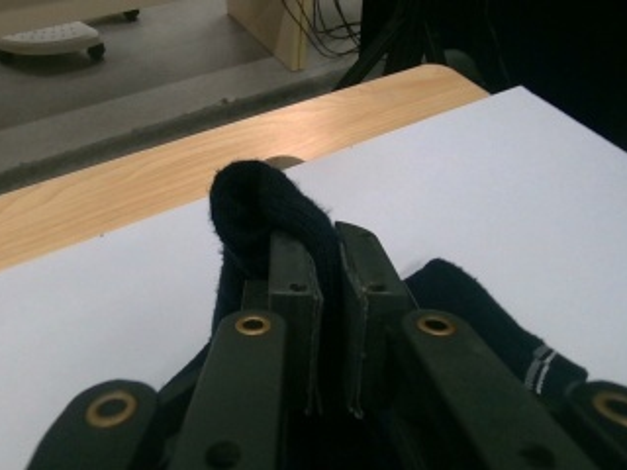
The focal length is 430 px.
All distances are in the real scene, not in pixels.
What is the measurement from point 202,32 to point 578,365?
6.056ft

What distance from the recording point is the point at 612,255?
0.292 metres

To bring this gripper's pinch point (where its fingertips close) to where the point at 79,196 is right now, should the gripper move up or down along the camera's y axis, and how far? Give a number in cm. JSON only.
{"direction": "up", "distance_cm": 3.7}

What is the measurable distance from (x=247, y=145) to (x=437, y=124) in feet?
0.539

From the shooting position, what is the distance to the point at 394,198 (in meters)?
0.311

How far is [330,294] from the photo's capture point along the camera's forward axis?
0.093 meters

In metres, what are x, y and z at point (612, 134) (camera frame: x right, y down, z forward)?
(0.542, -0.184, 0.821)

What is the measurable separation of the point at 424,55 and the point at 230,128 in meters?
1.115

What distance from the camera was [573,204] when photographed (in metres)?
0.320

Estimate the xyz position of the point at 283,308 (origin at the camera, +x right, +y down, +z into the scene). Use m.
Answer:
(-0.006, 0.014, 0.080)

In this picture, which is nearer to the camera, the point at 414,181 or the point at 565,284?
the point at 565,284

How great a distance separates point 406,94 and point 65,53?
63.87 inches

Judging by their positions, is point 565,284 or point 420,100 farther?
point 420,100

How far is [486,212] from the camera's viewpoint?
0.309 meters

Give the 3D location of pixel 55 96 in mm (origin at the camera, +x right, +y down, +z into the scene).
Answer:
(-879, -471, 1372)

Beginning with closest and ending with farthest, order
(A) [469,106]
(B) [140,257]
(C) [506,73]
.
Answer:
(B) [140,257] → (A) [469,106] → (C) [506,73]

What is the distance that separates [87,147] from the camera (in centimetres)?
122.8

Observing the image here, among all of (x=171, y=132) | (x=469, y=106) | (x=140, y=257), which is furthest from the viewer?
(x=171, y=132)

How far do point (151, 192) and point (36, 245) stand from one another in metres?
0.090

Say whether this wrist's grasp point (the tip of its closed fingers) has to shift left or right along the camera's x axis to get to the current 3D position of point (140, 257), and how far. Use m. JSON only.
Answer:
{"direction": "left", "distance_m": 0.110}

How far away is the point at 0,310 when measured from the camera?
0.229m

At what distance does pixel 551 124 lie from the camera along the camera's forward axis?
385 mm

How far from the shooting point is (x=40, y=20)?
102.7cm

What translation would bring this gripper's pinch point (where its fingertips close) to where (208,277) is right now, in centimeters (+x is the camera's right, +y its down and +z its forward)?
(-6.4, 1.8, 14.2)

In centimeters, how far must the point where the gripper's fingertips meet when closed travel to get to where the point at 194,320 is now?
14.6

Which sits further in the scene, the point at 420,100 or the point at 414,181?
the point at 420,100

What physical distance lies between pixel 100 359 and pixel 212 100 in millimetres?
1332
